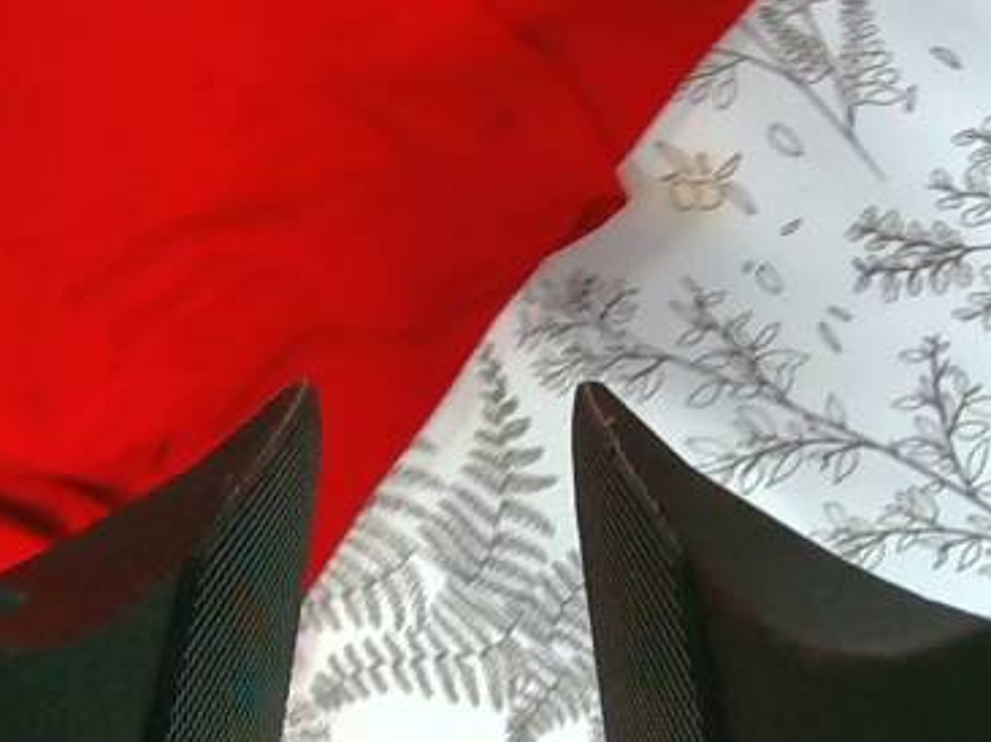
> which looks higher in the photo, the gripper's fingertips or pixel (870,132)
pixel (870,132)
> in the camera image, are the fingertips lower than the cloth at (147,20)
yes
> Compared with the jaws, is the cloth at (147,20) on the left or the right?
left
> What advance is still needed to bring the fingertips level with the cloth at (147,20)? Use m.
0.083
